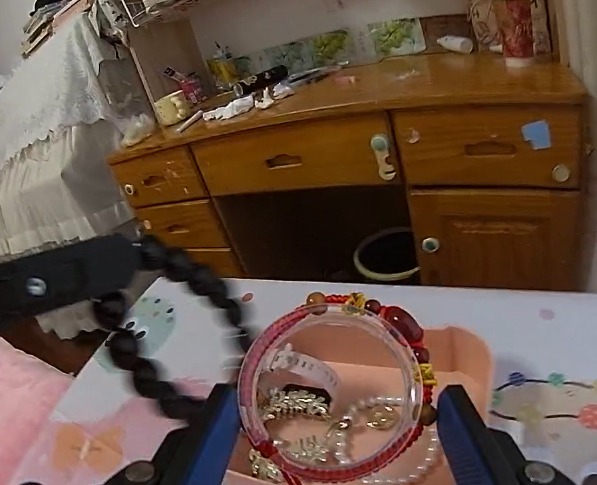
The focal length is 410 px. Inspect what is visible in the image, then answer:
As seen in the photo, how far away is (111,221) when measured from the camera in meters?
1.239

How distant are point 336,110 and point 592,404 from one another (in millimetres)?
643

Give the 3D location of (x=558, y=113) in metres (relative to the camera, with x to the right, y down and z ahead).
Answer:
(0.413, -0.223, 0.540)

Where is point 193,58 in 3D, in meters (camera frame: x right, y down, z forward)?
(-0.385, -0.662, 1.327)

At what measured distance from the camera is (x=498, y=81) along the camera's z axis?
24.85 inches

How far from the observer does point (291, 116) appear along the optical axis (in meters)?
0.772

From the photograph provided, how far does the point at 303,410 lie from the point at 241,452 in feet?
0.182

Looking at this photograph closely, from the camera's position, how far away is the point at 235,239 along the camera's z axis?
1103 mm

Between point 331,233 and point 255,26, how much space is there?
775 mm

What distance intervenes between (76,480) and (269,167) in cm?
71.4

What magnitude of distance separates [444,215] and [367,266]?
41.4 centimetres

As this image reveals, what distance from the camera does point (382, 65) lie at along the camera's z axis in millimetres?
967

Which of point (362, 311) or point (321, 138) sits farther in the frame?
point (321, 138)

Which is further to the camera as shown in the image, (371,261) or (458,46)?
(371,261)

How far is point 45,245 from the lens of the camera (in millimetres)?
1390

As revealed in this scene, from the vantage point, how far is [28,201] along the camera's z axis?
50.61 inches

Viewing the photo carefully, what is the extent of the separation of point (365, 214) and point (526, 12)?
0.833 meters

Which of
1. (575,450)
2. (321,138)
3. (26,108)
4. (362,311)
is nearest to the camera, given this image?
(362,311)

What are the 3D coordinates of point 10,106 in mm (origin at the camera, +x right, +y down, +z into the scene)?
(-1241, -611, 1356)

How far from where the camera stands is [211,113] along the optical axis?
3.124 feet

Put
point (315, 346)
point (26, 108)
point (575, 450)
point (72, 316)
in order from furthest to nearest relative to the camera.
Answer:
1. point (72, 316)
2. point (26, 108)
3. point (315, 346)
4. point (575, 450)

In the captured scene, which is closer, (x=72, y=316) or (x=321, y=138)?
(x=321, y=138)

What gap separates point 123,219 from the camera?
127.5 cm
